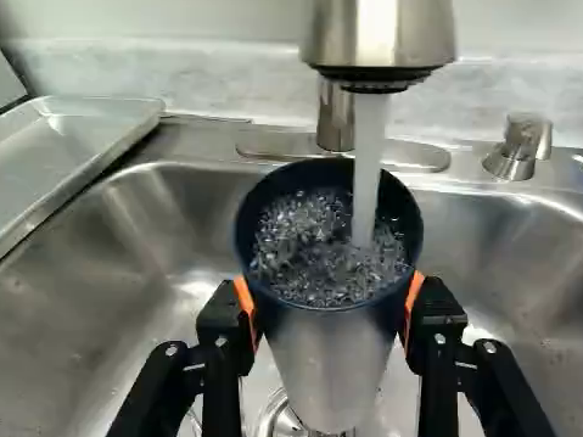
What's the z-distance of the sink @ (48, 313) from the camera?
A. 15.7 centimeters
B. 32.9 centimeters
B
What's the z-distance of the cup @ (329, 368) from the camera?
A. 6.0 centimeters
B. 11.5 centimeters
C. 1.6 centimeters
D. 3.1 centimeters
B
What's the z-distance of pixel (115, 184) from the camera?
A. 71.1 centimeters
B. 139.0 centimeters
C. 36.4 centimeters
C
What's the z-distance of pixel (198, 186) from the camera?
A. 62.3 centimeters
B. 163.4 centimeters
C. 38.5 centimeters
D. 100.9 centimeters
C
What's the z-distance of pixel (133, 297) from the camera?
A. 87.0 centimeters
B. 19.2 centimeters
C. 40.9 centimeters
C
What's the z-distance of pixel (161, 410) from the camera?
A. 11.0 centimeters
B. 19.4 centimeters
A
